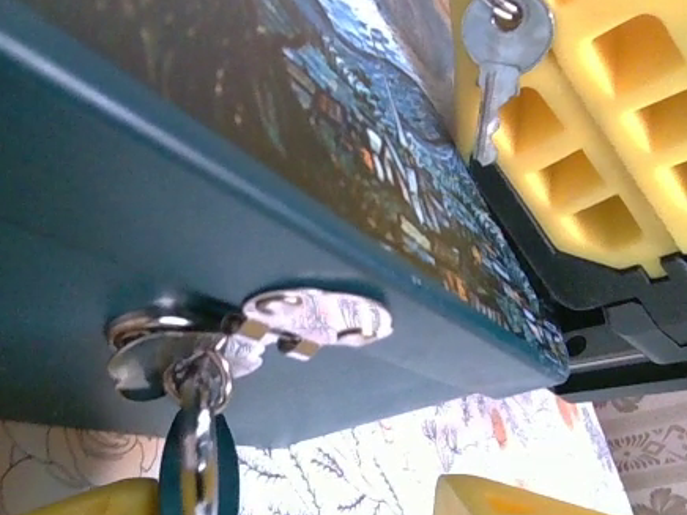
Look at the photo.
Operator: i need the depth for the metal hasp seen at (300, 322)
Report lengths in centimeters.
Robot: 6.9 cm
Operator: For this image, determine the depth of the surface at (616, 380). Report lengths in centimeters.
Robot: 14.3 cm
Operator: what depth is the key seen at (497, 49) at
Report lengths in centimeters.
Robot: 10.1 cm
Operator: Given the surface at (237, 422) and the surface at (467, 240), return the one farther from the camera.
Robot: the surface at (237, 422)
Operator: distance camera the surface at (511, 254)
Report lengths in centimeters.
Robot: 12.2 cm
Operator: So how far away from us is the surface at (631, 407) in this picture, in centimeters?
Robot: 61.7 cm
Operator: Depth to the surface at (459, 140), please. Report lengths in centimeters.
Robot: 11.5 cm
